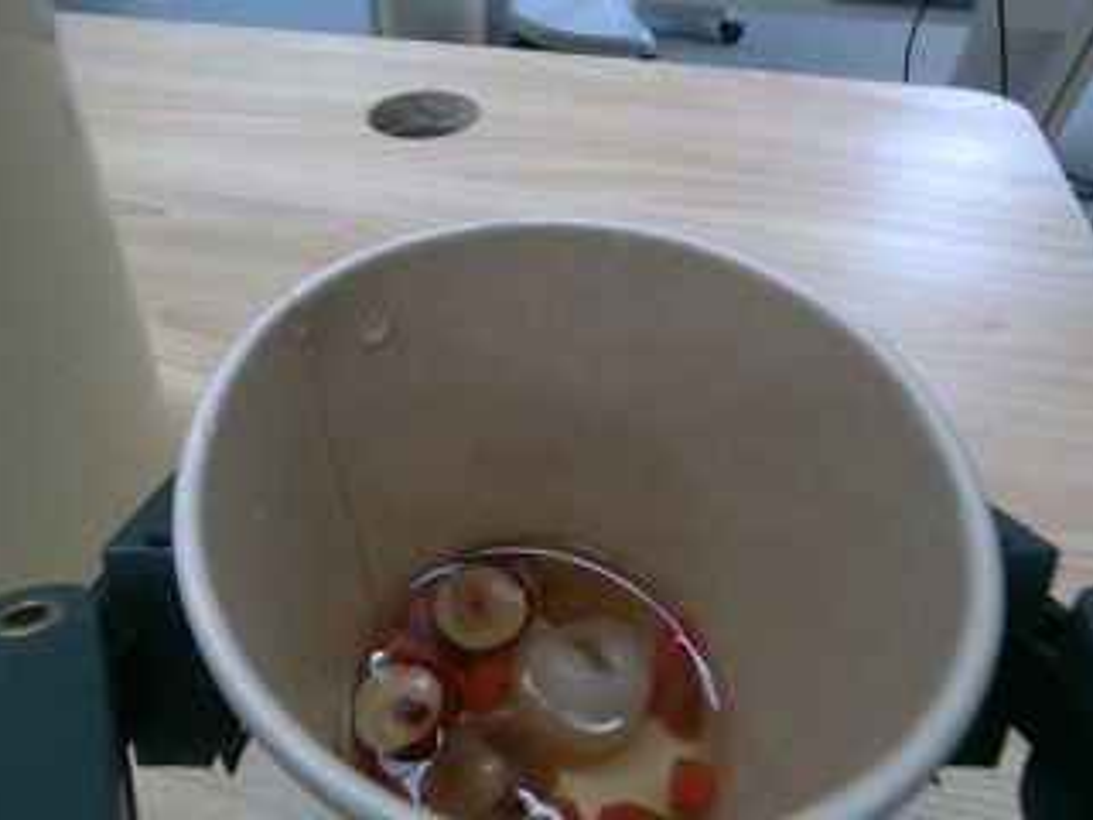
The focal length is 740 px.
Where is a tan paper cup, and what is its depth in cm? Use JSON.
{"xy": [575, 380], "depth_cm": 11.1}
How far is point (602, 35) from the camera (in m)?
1.807
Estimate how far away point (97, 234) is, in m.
0.135
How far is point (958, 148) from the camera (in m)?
0.291
